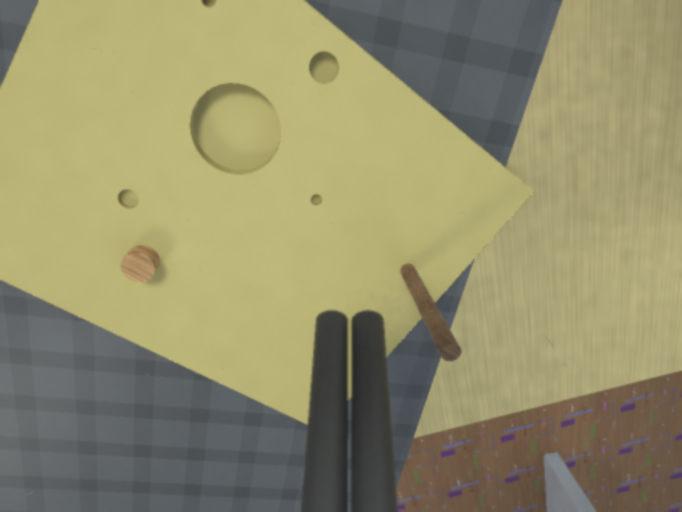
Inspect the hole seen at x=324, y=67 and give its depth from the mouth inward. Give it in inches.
Approximately 0.2 in.

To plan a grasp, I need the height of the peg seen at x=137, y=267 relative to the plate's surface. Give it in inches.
Approximately 0.3 in.

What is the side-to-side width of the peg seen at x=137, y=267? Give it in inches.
Approximately 0.6 in.

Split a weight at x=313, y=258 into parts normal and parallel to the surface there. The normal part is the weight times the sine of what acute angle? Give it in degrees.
Approximately 90°.

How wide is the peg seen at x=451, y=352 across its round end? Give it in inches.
Approximately 0.3 in.

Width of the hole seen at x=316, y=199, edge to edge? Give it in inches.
Approximately 0.2 in.

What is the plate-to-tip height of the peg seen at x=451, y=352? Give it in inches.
Approximately 2.6 in.

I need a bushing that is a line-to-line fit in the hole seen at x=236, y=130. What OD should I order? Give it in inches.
Approximately 1.4 in.

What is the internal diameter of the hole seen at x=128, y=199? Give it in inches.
Approximately 0.3 in.

